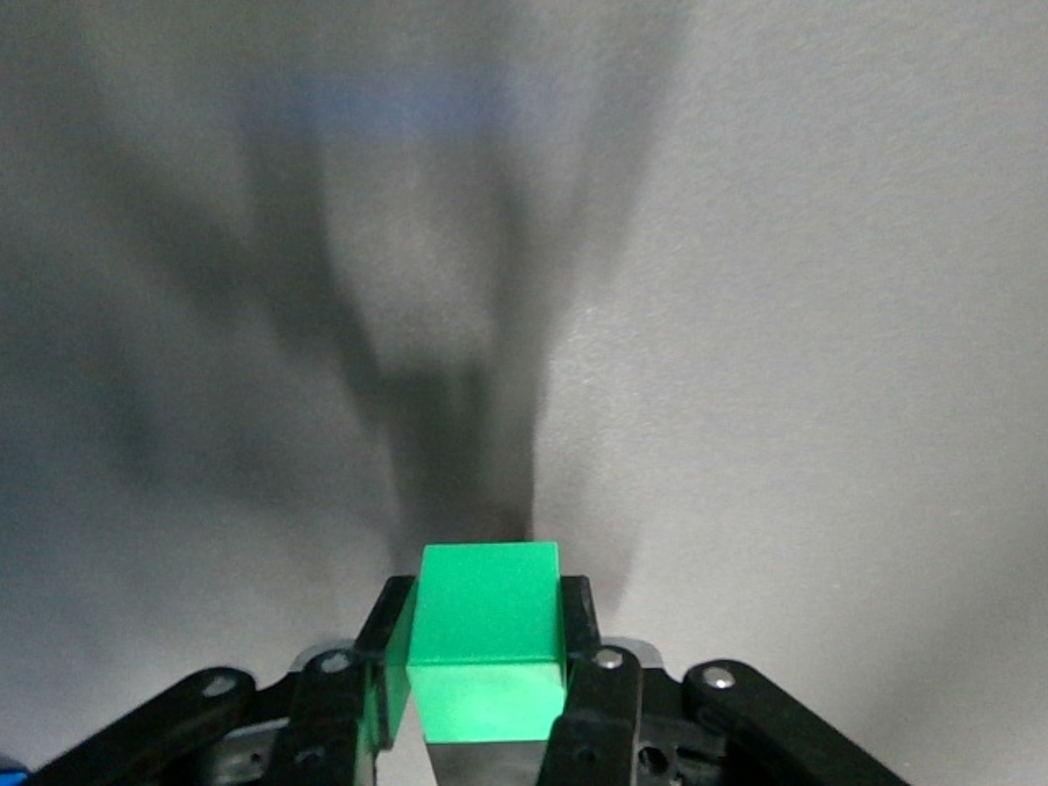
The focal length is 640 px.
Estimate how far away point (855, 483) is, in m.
0.198
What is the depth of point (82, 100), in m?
0.125
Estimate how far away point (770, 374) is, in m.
0.171
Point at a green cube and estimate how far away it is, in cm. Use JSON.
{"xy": [485, 662], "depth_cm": 13.4}
